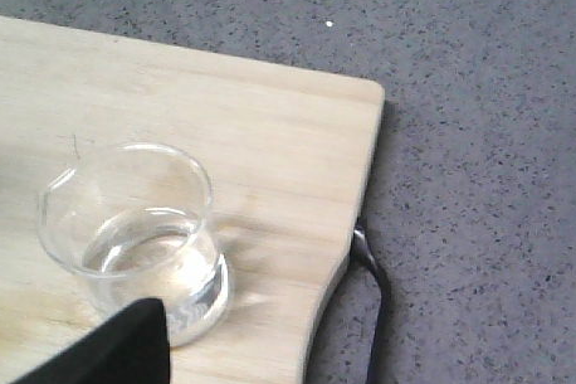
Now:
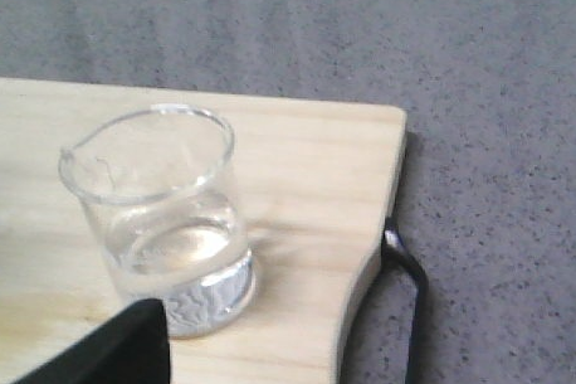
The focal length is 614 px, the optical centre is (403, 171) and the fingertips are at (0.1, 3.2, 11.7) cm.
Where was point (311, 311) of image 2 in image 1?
[280, 326]
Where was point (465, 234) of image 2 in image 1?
[431, 230]
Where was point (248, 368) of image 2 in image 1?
out of view
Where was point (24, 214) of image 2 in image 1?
out of view
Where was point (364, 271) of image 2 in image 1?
[332, 280]
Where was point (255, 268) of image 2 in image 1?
[228, 276]
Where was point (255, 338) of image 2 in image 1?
[228, 352]
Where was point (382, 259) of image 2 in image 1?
[350, 261]
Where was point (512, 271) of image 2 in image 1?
[470, 274]
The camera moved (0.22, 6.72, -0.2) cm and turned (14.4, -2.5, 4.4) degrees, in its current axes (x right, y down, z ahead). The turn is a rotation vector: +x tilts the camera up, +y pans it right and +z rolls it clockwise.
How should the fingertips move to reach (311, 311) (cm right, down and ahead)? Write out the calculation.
In image 1: (280, 326)
Lens distortion: small
With the camera's turn undone = (280, 326) rotated by (-14.4, 2.5, -4.4) degrees = (316, 512)
Parallax in y = 512 − 311 = 201 px
Pixels from centre = 512 − 171 = 341 px
Depth = (focal length × move down − pixels from centre × move ahead) ÷ parallax = (614 × 6.72 − 341 × (-0.2)) ÷ 201 = (4126.08 − (-68.2)) ÷ 201 = 4194.28 ÷ 201 = 20.9 cm
Right of the camera = (x − centre x) × depth ÷ focal length = (311 − 403) × 20.9 ÷ 614 = -3.1 cm
Down from the camera = (y − centre y) × depth ÷ focal length = (311 − 171) × 20.9 ÷ 614 = 4.8 cm
From the fingertips = (right, down, depth) − fingertips = (-3.1, 4.8, 20.9) − (0.1, 3.2, 11.7) = (-3.2, 1.6, 9.2) cm
If I closed now, would that point be between the fingertips? no
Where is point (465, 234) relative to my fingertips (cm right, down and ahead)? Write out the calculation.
In image 1: (431, 230)
Lens distortion: small
With the camera's turn undone = (431, 230) rotated by (-14.4, 2.5, -4.4) degrees = (471, 390)
Parallax in y = 390 − 234 = 156 px
Pixels from centre = 390 − 171 = 219 px
Depth = (focal length × move down − pixels from centre × move ahead) ÷ parallax = (614 × 6.72 − 219 × (-0.2)) ÷ 156 = (4126.08 − (-43.8)) ÷ 156 = 4169.88 ÷ 156 = 26.7 cm
Right of the camera = (x − centre x) × depth ÷ focal length = (465 − 403) × 26.7 ÷ 614 = 2.7 cm
Down from the camera = (y − centre y) × depth ÷ focal length = (234 − 171) × 26.7 ÷ 614 = 2.7 cm
From the fingertips = (right, down, depth) − fingertips = (2.7, 2.7, 26.7) − (0.1, 3.2, 11.7) = (2.6, -0.5, 15.0) cm
If I closed now, would that point be between the fingertips? no
